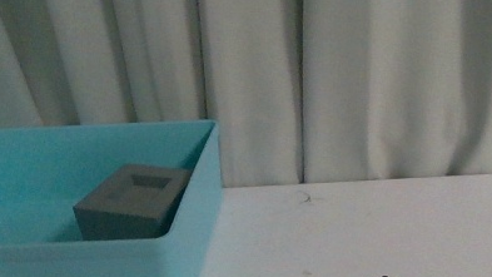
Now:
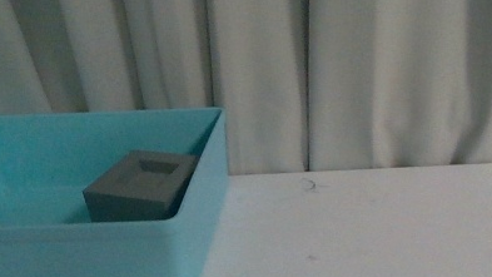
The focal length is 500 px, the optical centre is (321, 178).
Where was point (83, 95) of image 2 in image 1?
[74, 108]
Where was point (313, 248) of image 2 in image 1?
[308, 263]
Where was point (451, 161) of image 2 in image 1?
[446, 172]
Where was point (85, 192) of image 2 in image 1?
[76, 208]
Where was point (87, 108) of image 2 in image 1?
[77, 121]
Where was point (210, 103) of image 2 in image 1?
[203, 115]
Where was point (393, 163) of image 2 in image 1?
[388, 175]
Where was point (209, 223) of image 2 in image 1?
[202, 238]
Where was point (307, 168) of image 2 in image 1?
[302, 180]
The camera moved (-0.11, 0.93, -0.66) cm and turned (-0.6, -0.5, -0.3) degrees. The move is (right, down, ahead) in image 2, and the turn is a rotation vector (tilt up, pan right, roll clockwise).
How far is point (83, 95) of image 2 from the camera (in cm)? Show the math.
Match in image 1: (74, 108)
Lens distortion: small
With the camera's turn undone = (74, 108) rotated by (0.6, 0.5, 0.3) degrees = (79, 102)
Disparity in y = 102 - 95 = 7 px, too small to triangulate
Estimated depth: about 60.8 cm
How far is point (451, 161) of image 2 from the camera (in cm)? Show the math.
Match in image 1: (446, 172)
Lens distortion: small
With the camera's turn undone = (446, 172) rotated by (0.6, 0.5, 0.3) degrees = (451, 167)
Disparity in y = 167 - 161 = 6 px, too small to triangulate
Estimated depth: about 68.4 cm
